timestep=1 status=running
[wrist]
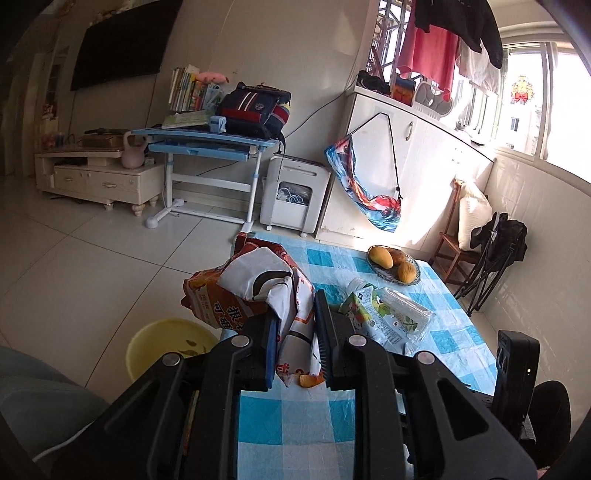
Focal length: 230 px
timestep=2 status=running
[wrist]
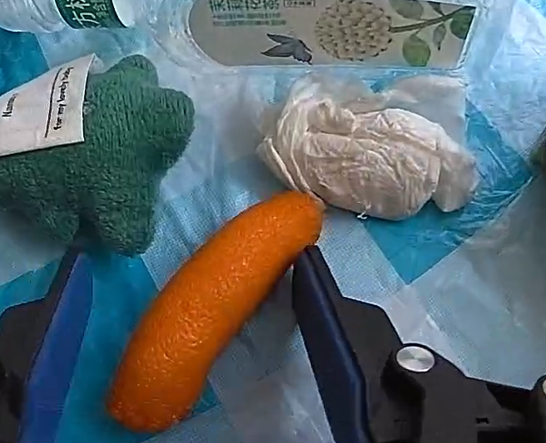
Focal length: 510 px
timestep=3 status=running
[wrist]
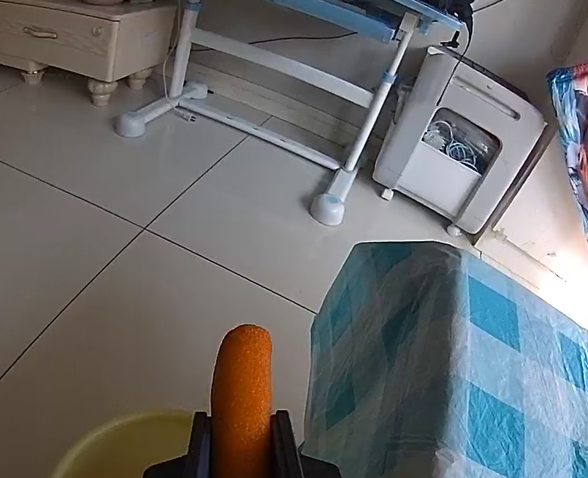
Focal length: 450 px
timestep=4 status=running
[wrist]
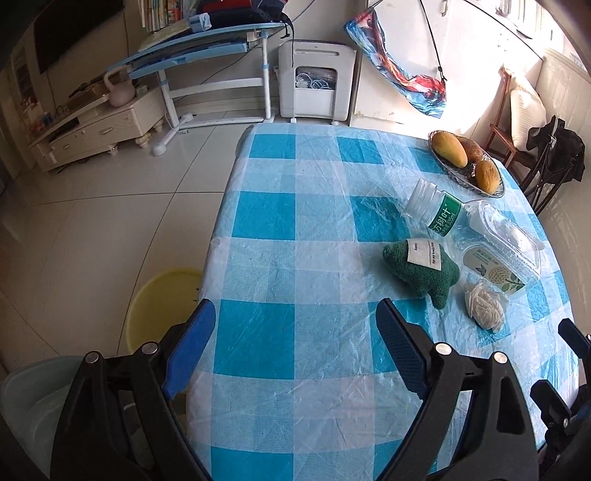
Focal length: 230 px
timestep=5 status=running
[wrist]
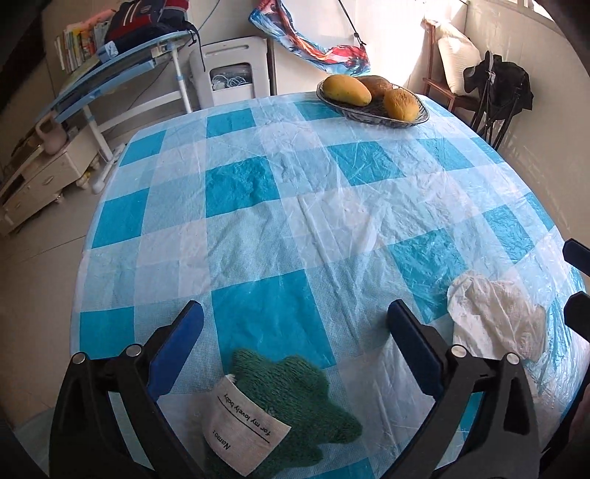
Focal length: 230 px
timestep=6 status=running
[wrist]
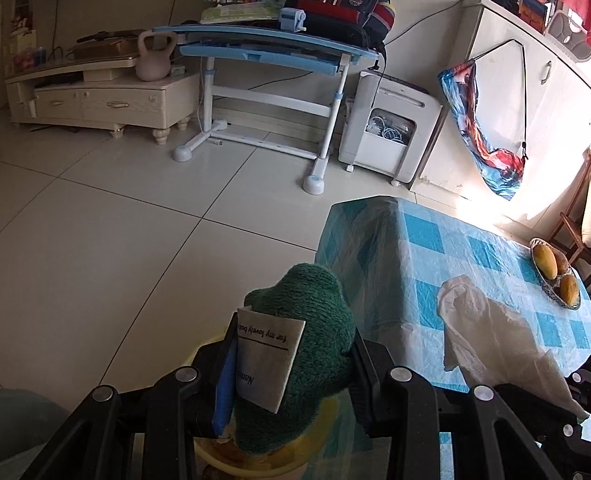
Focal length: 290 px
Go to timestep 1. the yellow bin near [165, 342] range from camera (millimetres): 452
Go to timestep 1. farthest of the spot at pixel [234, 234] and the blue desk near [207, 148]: spot at pixel [234, 234]
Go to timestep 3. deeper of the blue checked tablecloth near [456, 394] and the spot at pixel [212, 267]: spot at pixel [212, 267]
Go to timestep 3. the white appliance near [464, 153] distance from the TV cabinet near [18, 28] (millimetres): 1368
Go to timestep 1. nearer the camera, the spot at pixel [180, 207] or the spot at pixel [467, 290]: spot at pixel [467, 290]
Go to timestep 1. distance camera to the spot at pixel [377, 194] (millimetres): 1312
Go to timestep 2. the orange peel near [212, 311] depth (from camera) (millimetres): 112
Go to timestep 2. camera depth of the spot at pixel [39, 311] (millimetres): 90
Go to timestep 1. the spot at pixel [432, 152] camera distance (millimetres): 1169
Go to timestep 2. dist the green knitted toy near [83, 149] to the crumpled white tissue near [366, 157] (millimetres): 71
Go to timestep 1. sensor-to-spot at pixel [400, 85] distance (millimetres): 1298
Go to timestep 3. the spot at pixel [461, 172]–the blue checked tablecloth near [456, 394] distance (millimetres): 1034
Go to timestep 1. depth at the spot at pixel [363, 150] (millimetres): 1191
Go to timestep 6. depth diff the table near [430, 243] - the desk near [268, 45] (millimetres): -487
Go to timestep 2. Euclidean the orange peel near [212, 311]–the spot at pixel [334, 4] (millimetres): 79
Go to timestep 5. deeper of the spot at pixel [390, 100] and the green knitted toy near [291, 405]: spot at pixel [390, 100]
